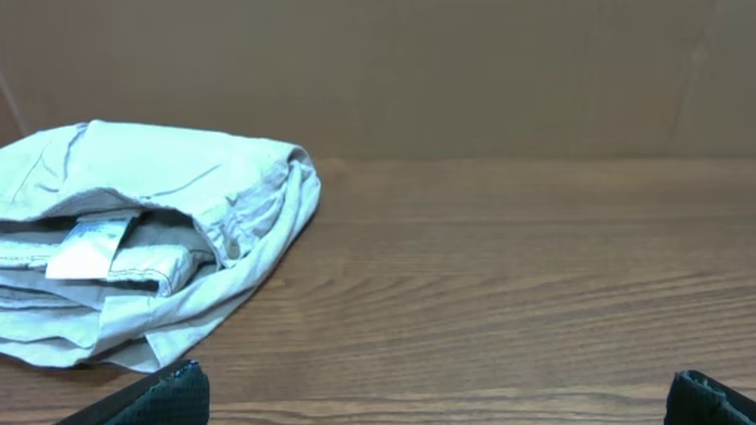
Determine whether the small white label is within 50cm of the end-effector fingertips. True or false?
true

